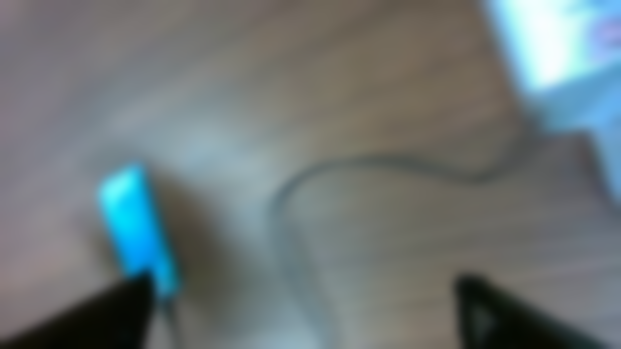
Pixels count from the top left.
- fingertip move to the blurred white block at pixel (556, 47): right: 16 cm; up: 6 cm; forward: 14 cm
